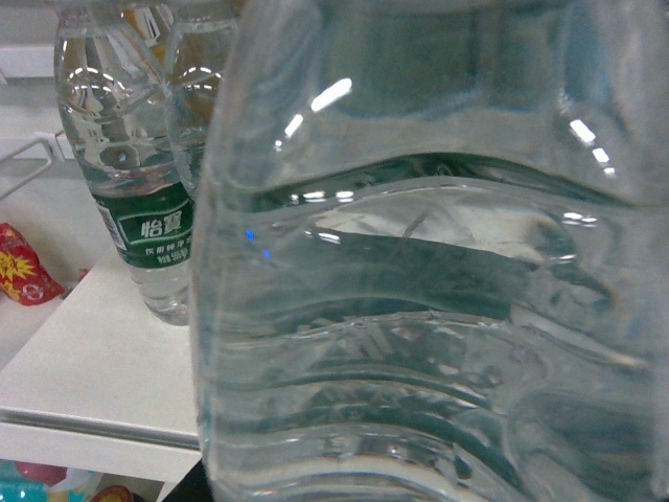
* **nearest pick (the spot at pixel 165,259, the spot at pixel 138,121):** spot at pixel 138,121
* **measured depth of the spot at pixel 88,33 (millimetres):** 198
* **farther target (the spot at pixel 162,51, the spot at pixel 18,300):** spot at pixel 18,300
* **the spot at pixel 180,342 depth (millimetres):** 300
